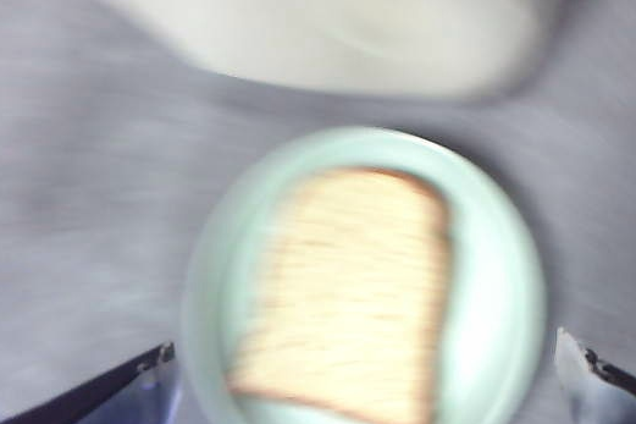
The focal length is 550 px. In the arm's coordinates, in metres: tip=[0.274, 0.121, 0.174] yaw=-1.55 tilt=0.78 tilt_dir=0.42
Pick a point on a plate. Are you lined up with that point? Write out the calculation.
Plate: at (510, 277)
Where the gripper would land, going straight down: (486, 403)
Gap right in the picture: about 0.019 m
Gap up in the picture: about 0.060 m
Picture right, in the arm's axes = (cos(yaw), sin(yaw)) = (cos(-1.55), sin(-1.55)) = (0.021, -1.000)
Picture up, in the arm's axes = (-sin(yaw), cos(yaw)) = (1.000, 0.021)
Move = gap right * picture right + gap up * picture up = 0.019 * (0.021, -1.000) + 0.060 * (1.000, 0.021) = (0.060, -0.018) m
Target = tip + move = (0.274, 0.121) + (0.060, -0.018) = (0.334, 0.103) m
Distance to move = sqrt(0.060^2 + (-0.018)^2) = 0.063 m
Lined up (within 0.02 m)? 0.063 >= 0.02, so no
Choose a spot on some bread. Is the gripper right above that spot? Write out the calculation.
Bread: at (352, 297)
Where the gripper would land, going straight down: (486, 403)
Gap right in the picture: about -0.065 m
Gap up in the picture: about 0.055 m
Picture right, in the arm's axes = (cos(yaw), sin(yaw)) = (cos(-1.55), sin(-1.55)) = (0.021, -1.000)
Picture up, in the arm's axes = (-sin(yaw), cos(yaw)) = (1.000, 0.021)
Move = gap right * picture right + gap up * picture up = -0.065 * (0.021, -1.000) + 0.055 * (1.000, 0.021) = (0.054, 0.066) m
Target = tip + move = (0.274, 0.121) + (0.054, 0.066) = (0.328, 0.187) m
Distance to move = sqrt(0.054^2 + 0.066^2) = 0.085 m
Lined up (within 0.02 m)? 0.085 >= 0.02, so no
